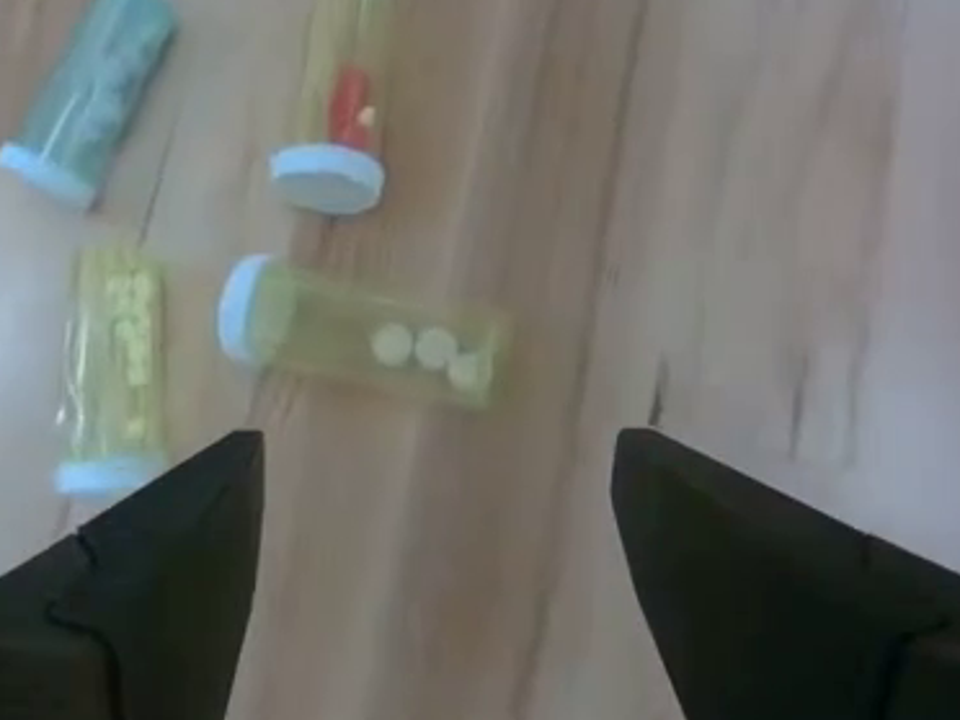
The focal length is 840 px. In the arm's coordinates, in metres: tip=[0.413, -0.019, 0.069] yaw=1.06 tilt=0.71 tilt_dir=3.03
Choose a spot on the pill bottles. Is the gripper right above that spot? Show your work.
Pill bottles: pixel (360, 331)
Where the gripper would land: (525, 500)
Gap right in the picture: about -0.036 m
Gap up in the picture: about 0.039 m
Picture right, in the arm's axes = (cos(yaw), sin(yaw)) = (cos(1.06), sin(1.06)) = (0.489, 0.872)
Picture up, in the arm's axes = (-sin(yaw), cos(yaw)) = (-0.872, 0.489)
Move = gap right * picture right + gap up * picture up = -0.036 * (0.489, 0.872) + 0.039 * (-0.872, 0.489) = (-0.052, -0.012) m
New position = tip + move = (0.413, -0.019) + (-0.052, -0.012) = (0.361, -0.031) m
Distance to move = sqrt((-0.052)^2 + (-0.012)^2) = 0.053 m
Lined up (within 0.02 m)? 0.053 >= 0.02, so no
